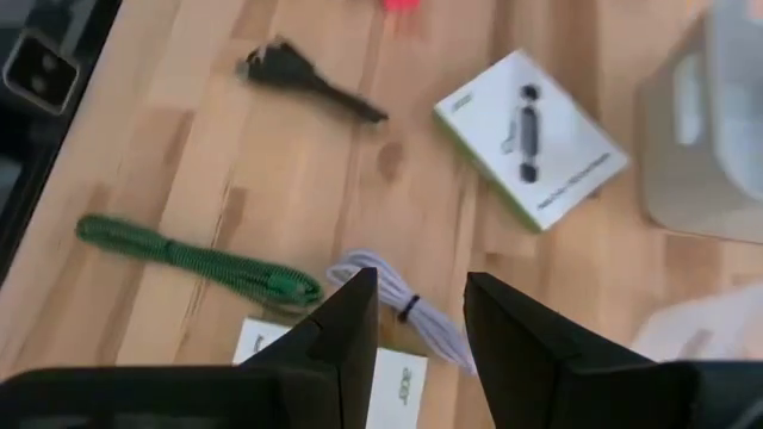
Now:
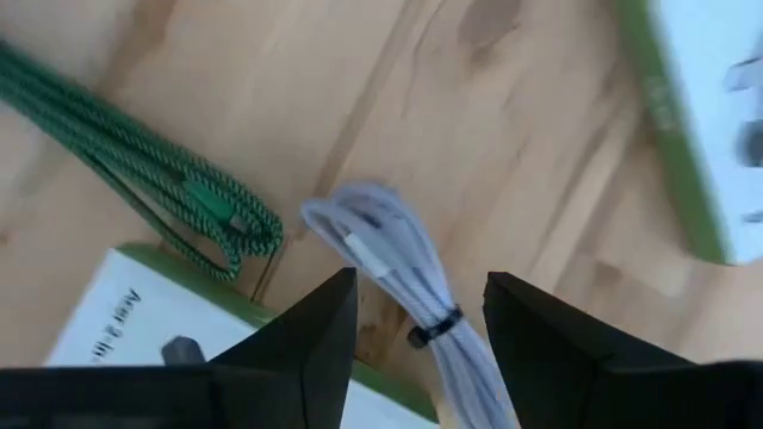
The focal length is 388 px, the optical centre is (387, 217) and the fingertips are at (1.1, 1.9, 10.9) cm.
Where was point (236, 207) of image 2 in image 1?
[297, 281]
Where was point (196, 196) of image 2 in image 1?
[276, 281]
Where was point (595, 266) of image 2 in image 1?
[485, 255]
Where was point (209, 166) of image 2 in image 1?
[279, 266]
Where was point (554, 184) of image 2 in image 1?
[449, 222]
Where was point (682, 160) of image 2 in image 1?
[501, 190]
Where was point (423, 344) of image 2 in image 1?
[405, 319]
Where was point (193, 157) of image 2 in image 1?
[271, 264]
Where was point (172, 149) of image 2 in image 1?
[260, 262]
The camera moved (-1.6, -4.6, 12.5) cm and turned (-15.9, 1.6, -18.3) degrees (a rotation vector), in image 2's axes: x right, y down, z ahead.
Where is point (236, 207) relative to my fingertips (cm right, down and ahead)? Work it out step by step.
Same point in image 1: (297, 281)
Lens distortion: small
Without the rotation = (297, 281) rotated by (15.9, -1.6, 18.3) degrees = (287, 141)
Parallax in y = 141 - 207 = -66 px
Pixels from centre = 141 - 217 = -76 px
Depth = (focal length * move down - pixels from centre * move ahead) / parallax = (388 * (-4.6) - (-76) * 12.5) / (-66) = (-1784.8 - (-950)) / (-66) = -834.8 / (-66) = 12.6 cm
Right of the camera = (x - centre x) * depth / focal length = (236 - 387) * 12.6 / 388 = -4.9 cm
Down from the camera = (y - centre y) * depth / focal length = (207 - 217) * 12.6 / 388 = -0.3 cm
Offset = (right, down, depth) - fingertips = (-4.9, -0.3, 12.6) - (1.1, 1.9, 10.9) = (-6.0, -2.2, 1.7) cm
Would closing now pinch that exact spot? no
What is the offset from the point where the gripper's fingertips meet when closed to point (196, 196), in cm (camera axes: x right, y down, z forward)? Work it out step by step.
Same point in image 1: (276, 281)
Lens distortion: small
Without the rotation = (276, 281) rotated by (15.9, -1.6, 18.3) degrees = (266, 134)
Parallax in x = 266 - 196 = 70 px
Pixels from centre = 266 - 387 = -121 px
Depth = (focal length * move right - pixels from centre * move ahead) / parallax = (388 * (-1.6) - (-121) * 12.5) / 70 = (-620.8 - (-1512.5)) / 70 = 891.7 / 70 = 12.7 cm
Right of the camera = (x - centre x) * depth / focal length = (196 - 387) * 12.7 / 388 = -6.3 cm
Down from the camera = (y - centre y) * depth / focal length = (196 - 217) * 12.7 / 388 = -0.7 cm
Offset = (right, down, depth) - fingertips = (-6.3, -0.7, 12.7) - (1.1, 1.9, 10.9) = (-7.4, -2.6, 1.8) cm
Would closing now pinch that exact spot? no
